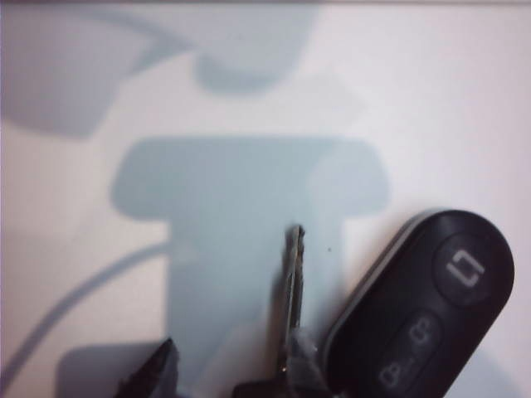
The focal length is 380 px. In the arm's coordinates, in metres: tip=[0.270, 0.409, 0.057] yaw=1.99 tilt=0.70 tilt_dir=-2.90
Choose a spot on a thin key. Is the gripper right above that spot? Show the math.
Thin key: at (266, 385)
Going straight down, the gripper lands at: (232, 329)
Gap right in the picture: about 0.010 m
Gap up in the picture: about -0.015 m
Picture right, in the arm's axes = (cos(yaw), sin(yaw)) = (cos(1.99), sin(1.99)) = (-0.407, 0.913)
Picture up, in the arm's axes = (-sin(yaw), cos(yaw)) = (-0.913, -0.407)
Move = gap right * picture right + gap up * picture up = 0.010 * (-0.407, 0.913) + (-0.015) * (-0.913, -0.407) = (0.010, 0.015) m
New position = tip + move = (0.270, 0.409) + (0.010, 0.015) = (0.280, 0.424) m
Length of the move = sqrt(0.010^2 + 0.015^2) = 0.018 m
Lined up (within 0.02 m)? 0.018 < 0.02, so yes
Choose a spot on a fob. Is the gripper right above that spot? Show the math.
Fob: at (426, 303)
Going straight down, the gripper lands at: (232, 329)
Gap right in the picture: about 0.051 m
Gap up in the picture: about 0.010 m
Picture right, in the arm's axes = (cos(yaw), sin(yaw)) = (cos(1.99), sin(1.99)) = (-0.407, 0.913)
Picture up, in the arm's axes = (-sin(yaw), cos(yaw)) = (-0.913, -0.407)
Move = gap right * picture right + gap up * picture up = 0.051 * (-0.407, 0.913) + 0.010 * (-0.913, -0.407) = (-0.030, 0.042) m
New position = tip + move = (0.270, 0.409) + (-0.030, 0.042) = (0.240, 0.451) m
Length of the move = sqrt((-0.030)^2 + 0.042^2) = 0.052 m
Lined up (within 0.02 m)? 0.052 >= 0.02, so no
